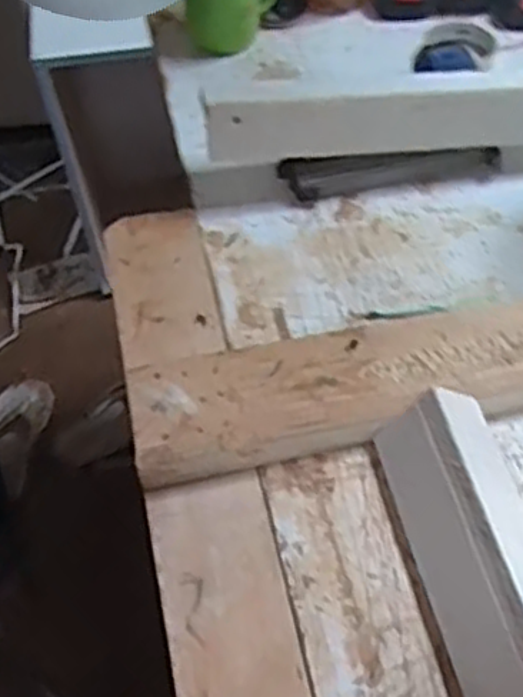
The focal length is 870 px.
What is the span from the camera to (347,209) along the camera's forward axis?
2.822ft

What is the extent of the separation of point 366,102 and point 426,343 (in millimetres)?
248

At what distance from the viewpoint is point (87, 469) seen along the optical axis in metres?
1.641

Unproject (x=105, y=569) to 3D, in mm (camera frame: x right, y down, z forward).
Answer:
(-284, 408, 1636)

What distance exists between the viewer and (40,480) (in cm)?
162.6

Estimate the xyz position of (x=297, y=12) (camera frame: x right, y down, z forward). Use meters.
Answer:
(0.047, -0.417, 1.079)

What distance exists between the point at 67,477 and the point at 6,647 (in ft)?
1.024

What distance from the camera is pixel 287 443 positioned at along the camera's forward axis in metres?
0.669

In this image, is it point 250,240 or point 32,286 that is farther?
point 32,286

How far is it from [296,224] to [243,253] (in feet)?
0.203

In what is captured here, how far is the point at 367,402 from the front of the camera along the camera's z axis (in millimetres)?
684

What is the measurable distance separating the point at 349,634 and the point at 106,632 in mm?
1130

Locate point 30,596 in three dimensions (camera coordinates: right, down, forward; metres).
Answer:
(-0.412, 0.449, 1.617)

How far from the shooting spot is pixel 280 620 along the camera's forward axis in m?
0.606

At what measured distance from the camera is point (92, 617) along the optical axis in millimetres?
1625

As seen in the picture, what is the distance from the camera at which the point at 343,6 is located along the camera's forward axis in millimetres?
1081

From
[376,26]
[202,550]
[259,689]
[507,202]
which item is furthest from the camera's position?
[376,26]

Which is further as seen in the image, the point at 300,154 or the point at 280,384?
the point at 300,154

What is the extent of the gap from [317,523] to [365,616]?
0.079 meters

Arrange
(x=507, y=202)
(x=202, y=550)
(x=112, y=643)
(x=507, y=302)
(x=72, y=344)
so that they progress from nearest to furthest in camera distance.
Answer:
1. (x=202, y=550)
2. (x=507, y=302)
3. (x=507, y=202)
4. (x=112, y=643)
5. (x=72, y=344)

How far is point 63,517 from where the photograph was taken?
163.4 cm

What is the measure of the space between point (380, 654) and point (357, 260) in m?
0.370

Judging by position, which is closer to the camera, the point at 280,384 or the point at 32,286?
the point at 280,384
